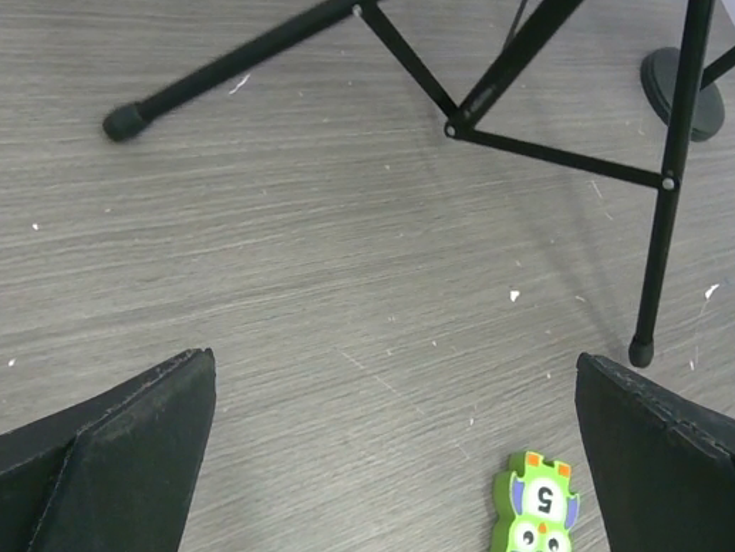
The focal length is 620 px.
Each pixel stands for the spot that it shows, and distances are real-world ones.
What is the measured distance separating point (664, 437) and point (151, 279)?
298mm

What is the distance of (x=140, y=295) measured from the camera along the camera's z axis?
33.6cm

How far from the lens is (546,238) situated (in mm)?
478

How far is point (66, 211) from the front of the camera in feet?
1.103

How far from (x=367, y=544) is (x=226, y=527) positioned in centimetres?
7.8

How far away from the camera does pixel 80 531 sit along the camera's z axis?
0.088 meters

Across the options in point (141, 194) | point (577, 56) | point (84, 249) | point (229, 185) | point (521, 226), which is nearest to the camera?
point (84, 249)

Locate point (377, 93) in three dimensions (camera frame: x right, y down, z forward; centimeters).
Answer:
(0.8, -13.5, 45.9)

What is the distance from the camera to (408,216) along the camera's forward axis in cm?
43.0

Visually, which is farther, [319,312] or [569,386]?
[569,386]

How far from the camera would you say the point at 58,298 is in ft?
1.046

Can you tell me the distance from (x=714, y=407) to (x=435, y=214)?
290 mm

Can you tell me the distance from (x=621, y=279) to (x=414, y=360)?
8.53 inches

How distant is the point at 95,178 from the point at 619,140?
44.7cm

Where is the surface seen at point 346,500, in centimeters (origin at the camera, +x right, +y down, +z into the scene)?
(-1.2, 12.5, 34.0)

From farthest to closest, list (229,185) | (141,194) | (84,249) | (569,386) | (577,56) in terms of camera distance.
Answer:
(577,56), (569,386), (229,185), (141,194), (84,249)

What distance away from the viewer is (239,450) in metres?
0.327

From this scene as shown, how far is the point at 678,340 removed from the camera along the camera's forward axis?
0.502 metres

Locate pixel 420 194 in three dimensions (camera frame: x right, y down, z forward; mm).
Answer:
(38, -58, 441)

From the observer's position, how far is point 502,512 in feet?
1.211

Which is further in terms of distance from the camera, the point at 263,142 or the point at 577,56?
the point at 577,56

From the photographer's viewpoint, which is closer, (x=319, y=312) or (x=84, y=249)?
(x=84, y=249)

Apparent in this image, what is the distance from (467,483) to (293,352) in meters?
0.135
